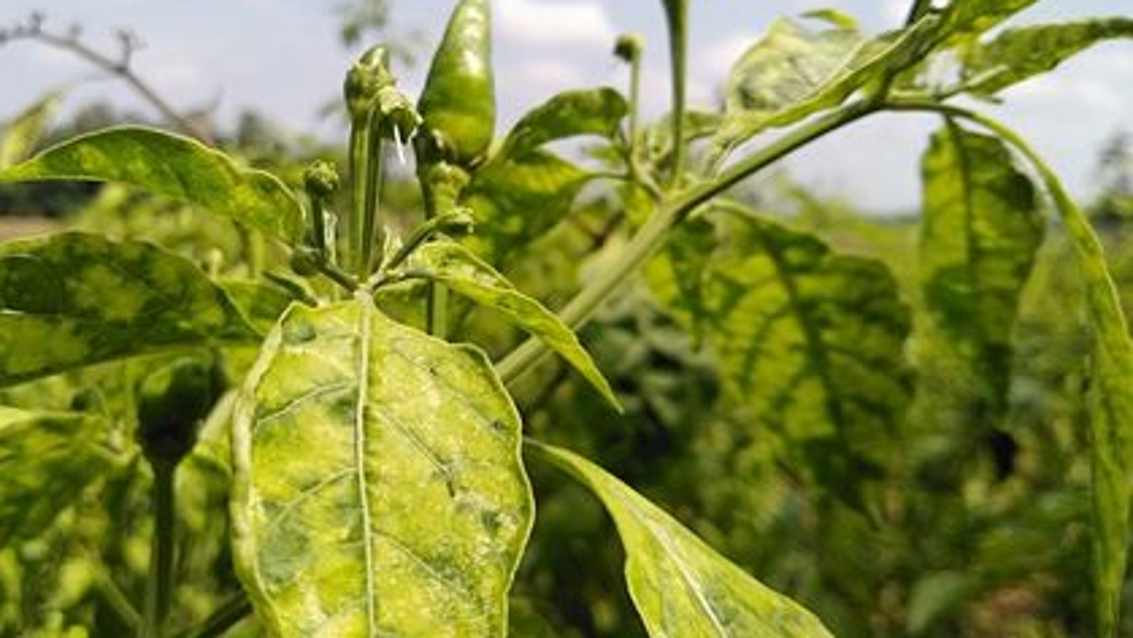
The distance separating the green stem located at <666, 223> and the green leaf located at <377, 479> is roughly 4.4 inches.
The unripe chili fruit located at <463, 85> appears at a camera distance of 12.3 inches.
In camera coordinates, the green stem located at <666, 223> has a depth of 12.9 inches.
